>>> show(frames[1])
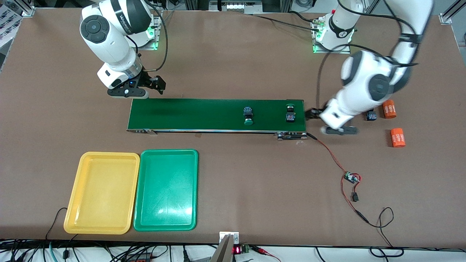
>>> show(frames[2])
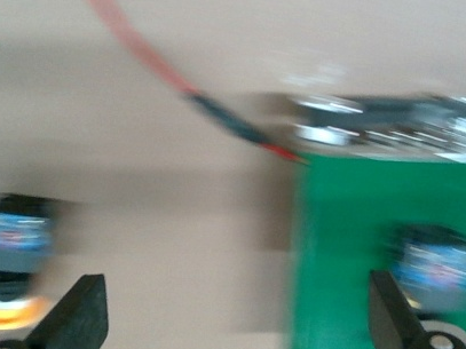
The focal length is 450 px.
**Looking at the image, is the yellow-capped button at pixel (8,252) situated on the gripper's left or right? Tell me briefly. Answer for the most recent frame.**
From what I can see, left.

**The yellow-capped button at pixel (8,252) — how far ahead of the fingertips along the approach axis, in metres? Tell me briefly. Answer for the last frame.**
About 0.103 m, forward only.

